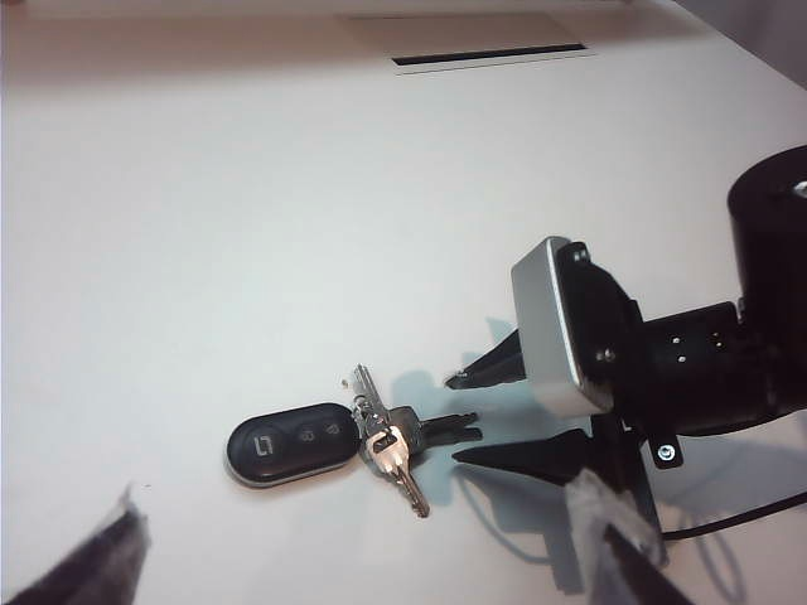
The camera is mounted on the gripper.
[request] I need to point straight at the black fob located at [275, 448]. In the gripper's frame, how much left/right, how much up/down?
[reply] left by 2.4in, then down by 4.7in
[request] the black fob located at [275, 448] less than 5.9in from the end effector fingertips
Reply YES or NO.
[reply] NO
